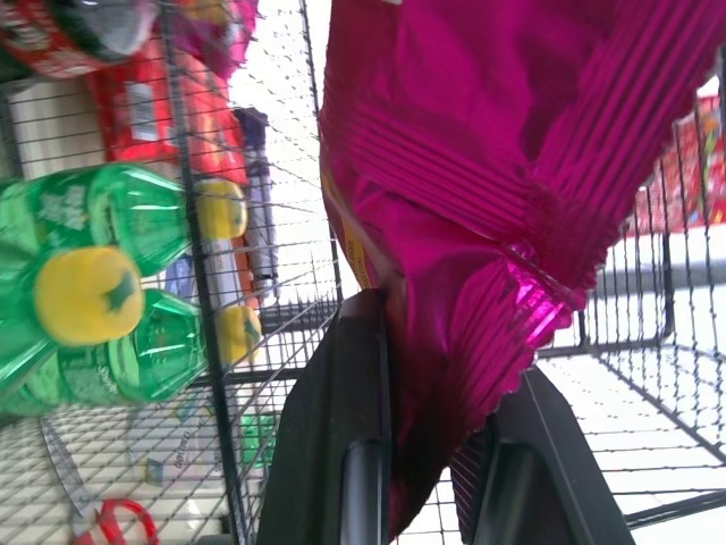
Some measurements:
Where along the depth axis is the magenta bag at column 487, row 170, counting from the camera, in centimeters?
6.5 cm
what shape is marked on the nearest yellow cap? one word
Star
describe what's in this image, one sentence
A black gripper holds a shiny magenta packet in front of black wire baskets, with green bottles and other packaged items on the left.
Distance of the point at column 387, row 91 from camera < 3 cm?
no
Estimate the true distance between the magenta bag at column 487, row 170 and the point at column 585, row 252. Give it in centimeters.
1.8 cm
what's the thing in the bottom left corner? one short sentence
It looks like a pair of scissors with red handles.
